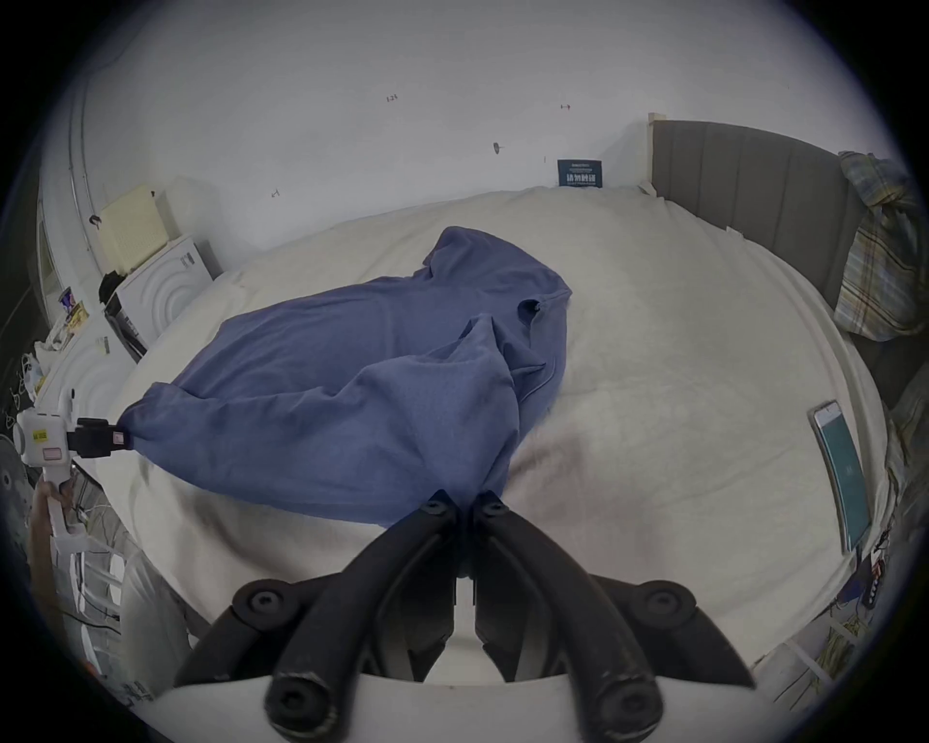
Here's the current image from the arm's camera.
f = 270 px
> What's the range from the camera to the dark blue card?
80.4 cm
